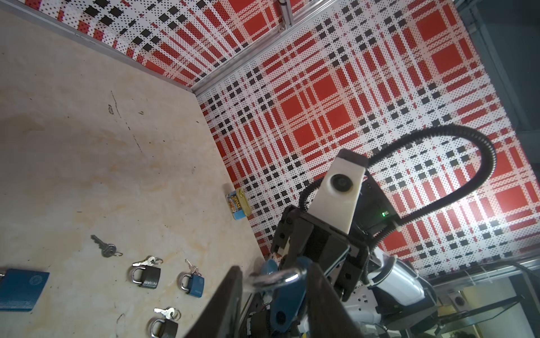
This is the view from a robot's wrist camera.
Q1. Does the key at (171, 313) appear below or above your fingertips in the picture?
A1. In the picture, the key at (171, 313) is below the fingertips.

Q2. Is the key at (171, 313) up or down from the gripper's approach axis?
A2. The gripper should go down.

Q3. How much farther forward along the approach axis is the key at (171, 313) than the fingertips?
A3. That'd be 14.4 cm.

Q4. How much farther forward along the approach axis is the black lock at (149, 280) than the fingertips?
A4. That'd be 15.6 cm.

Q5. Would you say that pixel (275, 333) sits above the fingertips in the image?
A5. No.

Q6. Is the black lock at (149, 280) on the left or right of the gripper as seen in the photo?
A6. Left, judging by the image.

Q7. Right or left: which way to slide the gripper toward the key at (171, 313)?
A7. Hmm, left.

